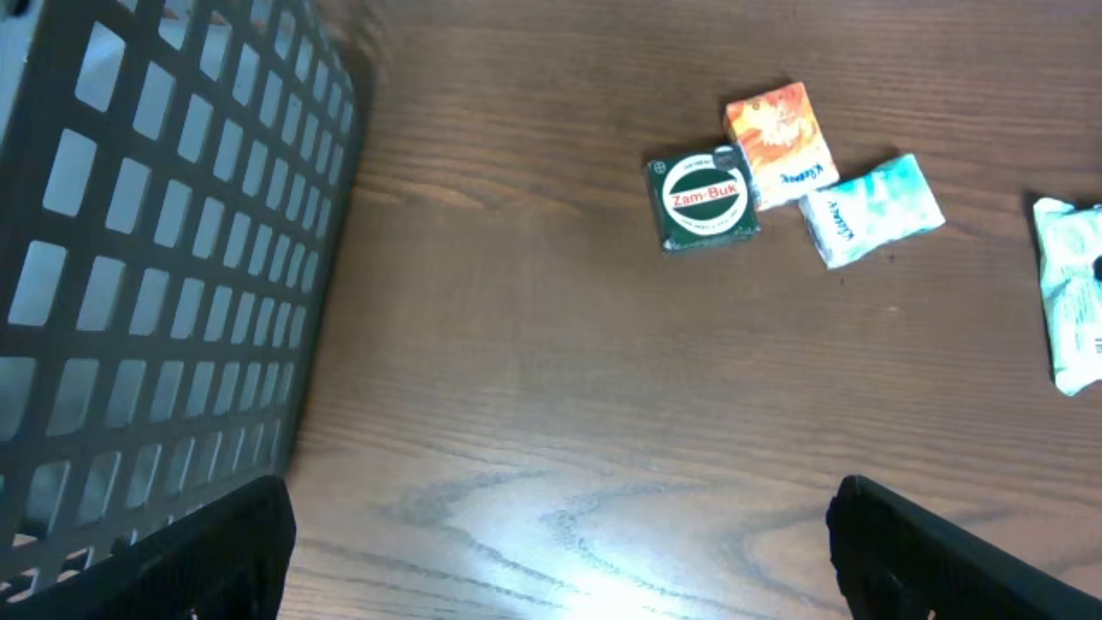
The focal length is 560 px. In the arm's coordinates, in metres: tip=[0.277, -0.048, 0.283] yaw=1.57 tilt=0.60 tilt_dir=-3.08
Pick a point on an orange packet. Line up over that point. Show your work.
Orange packet: pixel (770, 119)
Spot straight below the gripper: (572, 423)
Error right in the image ≈ 0.132 m
Error up in the image ≈ 0.201 m
Image right, in the arm's axes = (cos(yaw), sin(yaw)) = (cos(1.57), sin(1.57)) = (0.001, 1.000)
Image up, in the arm's axes = (-sin(yaw), cos(yaw)) = (-1.000, 0.001)
Move = error right × image right + error up × image up = 0.132 × (0.001, 1.000) + 0.201 × (-1.000, 0.001) = (-0.201, 0.132) m
New position = tip + move = (0.277, -0.048) + (-0.201, 0.132) = (0.076, 0.084) m
Distance to move = √((-0.201)² + 0.132²) = 0.240 m
Lined up before moving (within 0.02 m)? 0.240 ≥ 0.02, so no
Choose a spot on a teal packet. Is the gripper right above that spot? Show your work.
Teal packet: pixel (873, 209)
Spot straight below the gripper: (572, 423)
Error right in the image ≈ 0.192 m
Error up in the image ≈ 0.136 m
Image right, in the arm's axes = (cos(yaw), sin(yaw)) = (cos(1.57), sin(1.57)) = (0.001, 1.000)
Image up, in the arm's axes = (-sin(yaw), cos(yaw)) = (-1.000, 0.001)
Move = error right × image right + error up × image up = 0.192 × (0.001, 1.000) + 0.136 × (-1.000, 0.001) = (-0.136, 0.192) m
New position = tip + move = (0.277, -0.048) + (-0.136, 0.192) = (0.141, 0.144) m
Distance to move = √((-0.136)² + 0.192²) = 0.235 m
Lined up (within 0.02 m)? 0.235 ≥ 0.02, so no
